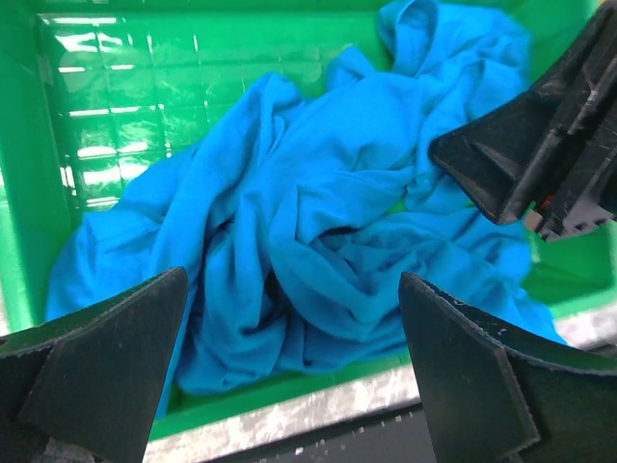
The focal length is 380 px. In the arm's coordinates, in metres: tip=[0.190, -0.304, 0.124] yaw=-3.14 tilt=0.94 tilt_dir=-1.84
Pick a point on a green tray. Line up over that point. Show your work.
Green tray: at (112, 84)
Going straight down, the gripper lands at: (270, 270)
Offset right in the image ≈ -0.082 m
Offset up in the image ≈ 0.106 m
Image right, in the arm's axes = (cos(yaw), sin(yaw)) = (cos(-3.14), sin(-3.14)) = (-1.000, -0.002)
Image up, in the arm's axes = (-sin(yaw), cos(yaw)) = (0.002, -1.000)
Move = offset right * image right + offset up * image up = -0.082 * (-1.000, -0.002) + 0.106 * (0.002, -1.000) = (0.082, -0.106) m
New position = tip + move = (0.190, -0.304) + (0.082, -0.106) = (0.272, -0.410) m
Distance to move = sqrt(0.082^2 + (-0.106)^2) = 0.134 m
Lined up already (within 0.02 m)? 0.134 >= 0.02, so no
